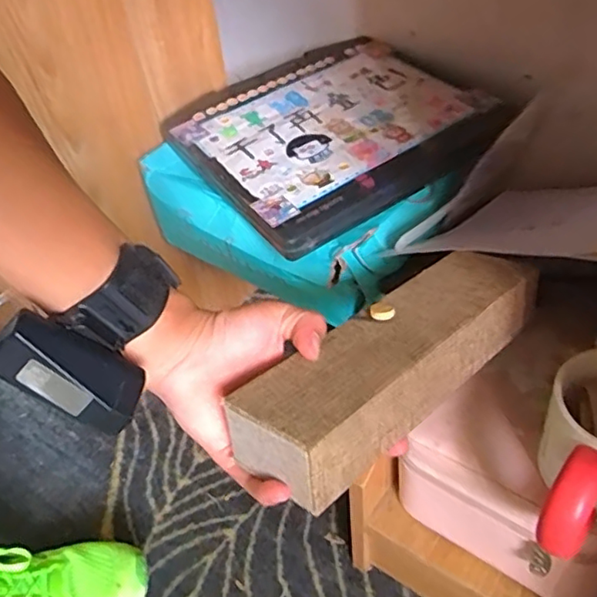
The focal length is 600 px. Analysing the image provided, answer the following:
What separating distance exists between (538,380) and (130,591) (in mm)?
412

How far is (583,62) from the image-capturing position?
654 millimetres

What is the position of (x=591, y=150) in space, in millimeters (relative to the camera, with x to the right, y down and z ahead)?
(323, -163, 670)

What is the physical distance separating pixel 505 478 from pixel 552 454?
1.62 inches

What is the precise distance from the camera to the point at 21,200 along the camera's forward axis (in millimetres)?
260

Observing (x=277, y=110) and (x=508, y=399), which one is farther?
(x=277, y=110)

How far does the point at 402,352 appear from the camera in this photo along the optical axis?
342mm

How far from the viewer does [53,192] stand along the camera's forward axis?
0.270 meters

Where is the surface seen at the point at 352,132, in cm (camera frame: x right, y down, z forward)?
(5.3, -16.3, 59.5)

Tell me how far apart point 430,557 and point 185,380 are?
0.306 m

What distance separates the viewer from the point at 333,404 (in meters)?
0.306

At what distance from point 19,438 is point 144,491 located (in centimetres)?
20.2

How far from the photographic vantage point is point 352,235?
535mm

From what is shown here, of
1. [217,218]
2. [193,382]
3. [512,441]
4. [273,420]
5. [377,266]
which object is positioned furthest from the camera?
[217,218]

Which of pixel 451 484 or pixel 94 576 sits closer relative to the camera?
pixel 451 484

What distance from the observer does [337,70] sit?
67.8 centimetres

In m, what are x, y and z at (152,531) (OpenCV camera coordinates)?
(-0.160, 0.255, 0.658)

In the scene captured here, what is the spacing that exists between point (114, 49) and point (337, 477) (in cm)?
48.6

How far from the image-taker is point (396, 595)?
0.587m

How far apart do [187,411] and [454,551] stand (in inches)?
11.93

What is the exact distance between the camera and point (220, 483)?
2.271ft

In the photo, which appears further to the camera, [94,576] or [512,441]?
[94,576]

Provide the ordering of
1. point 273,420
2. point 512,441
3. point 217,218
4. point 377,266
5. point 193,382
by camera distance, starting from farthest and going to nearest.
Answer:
point 217,218 → point 377,266 → point 512,441 → point 193,382 → point 273,420
